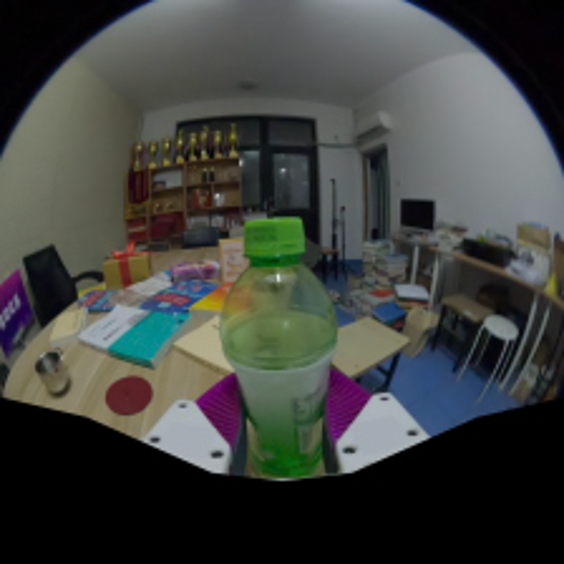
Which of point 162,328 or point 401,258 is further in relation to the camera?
point 401,258

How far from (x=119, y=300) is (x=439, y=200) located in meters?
2.597

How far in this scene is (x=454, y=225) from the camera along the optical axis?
4.123 ft

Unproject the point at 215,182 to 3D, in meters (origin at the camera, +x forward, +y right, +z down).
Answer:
(2.665, -0.920, -1.327)

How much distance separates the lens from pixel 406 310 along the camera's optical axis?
151.8 cm

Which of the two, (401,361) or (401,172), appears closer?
(401,361)

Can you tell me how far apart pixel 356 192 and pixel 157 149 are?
330.6cm

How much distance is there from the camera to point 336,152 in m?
3.144

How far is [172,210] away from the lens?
8.871 ft

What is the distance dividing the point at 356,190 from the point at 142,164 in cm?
349.7

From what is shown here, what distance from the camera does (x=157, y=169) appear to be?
95.95 inches

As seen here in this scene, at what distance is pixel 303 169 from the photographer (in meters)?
3.172

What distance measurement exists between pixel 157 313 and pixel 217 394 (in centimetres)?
45.3

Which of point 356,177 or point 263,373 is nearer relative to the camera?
point 263,373

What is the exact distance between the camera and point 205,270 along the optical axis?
78.0 centimetres

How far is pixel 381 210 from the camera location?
3284 mm

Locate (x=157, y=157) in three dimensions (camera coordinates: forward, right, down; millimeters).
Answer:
(2439, -1848, -1810)

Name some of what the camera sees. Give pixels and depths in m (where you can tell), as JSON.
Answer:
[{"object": "black chair", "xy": [46, 280]}, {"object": "wooden table", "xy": [114, 383], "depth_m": 0.240}, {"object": "clear plastic bottle", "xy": [278, 353]}, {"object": "metal cup", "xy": [51, 373]}, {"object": "monitor", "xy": [416, 217], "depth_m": 2.062}]
